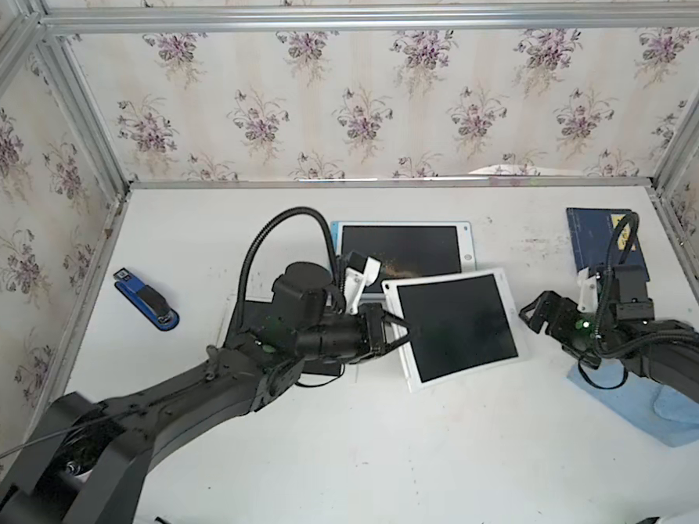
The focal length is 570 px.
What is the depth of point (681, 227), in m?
1.23
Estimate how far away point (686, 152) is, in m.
1.20
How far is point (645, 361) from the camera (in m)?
0.66
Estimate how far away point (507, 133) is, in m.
1.21
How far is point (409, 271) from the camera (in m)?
1.09
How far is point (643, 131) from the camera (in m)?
1.21
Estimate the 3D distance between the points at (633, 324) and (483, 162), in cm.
63.5
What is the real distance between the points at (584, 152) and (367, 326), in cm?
76.0
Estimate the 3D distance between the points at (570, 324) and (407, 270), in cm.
33.9
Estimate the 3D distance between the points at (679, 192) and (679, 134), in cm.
13.4
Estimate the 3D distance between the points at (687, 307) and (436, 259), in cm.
46.4
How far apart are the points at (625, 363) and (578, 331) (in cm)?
12.7
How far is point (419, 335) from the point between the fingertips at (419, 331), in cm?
0.8
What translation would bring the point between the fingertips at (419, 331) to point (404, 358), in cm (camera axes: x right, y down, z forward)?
-2.2, 3.3, -1.8
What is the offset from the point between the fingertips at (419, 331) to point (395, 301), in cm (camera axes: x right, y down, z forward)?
-3.3, -4.2, 0.6
